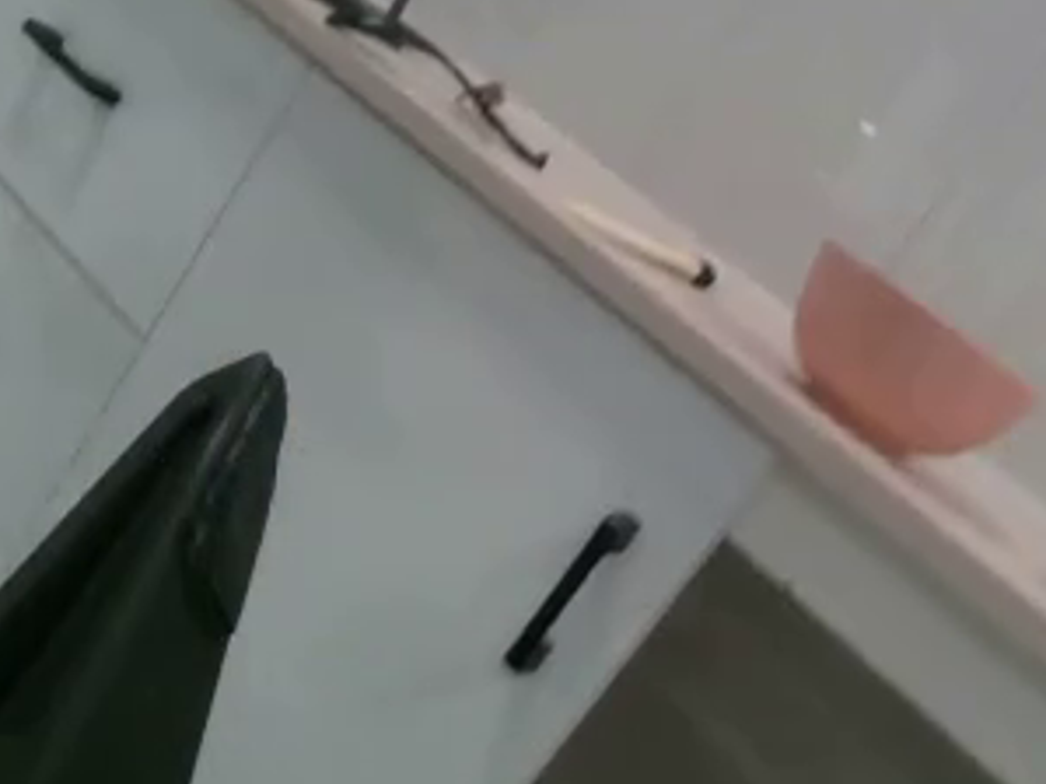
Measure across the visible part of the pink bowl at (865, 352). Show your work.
Actual size ≈ 12.0 cm
Edges: (799, 303), (984, 440)
Size in the image = √((984 − 799)² + (440 − 303)²) = 230 px
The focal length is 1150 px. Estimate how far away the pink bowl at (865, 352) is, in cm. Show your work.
Depth = focal length × actual size / size in the image = 1150 × 12.0 / 230 = 60.0 cm
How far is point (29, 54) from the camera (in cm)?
83.4
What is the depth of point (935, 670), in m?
0.50
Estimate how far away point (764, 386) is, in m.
0.53
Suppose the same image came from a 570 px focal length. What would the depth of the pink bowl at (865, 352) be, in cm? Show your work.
Depth = focal length × actual size / size in the image = 570 × 12.0 / 230 = 29.7 cm
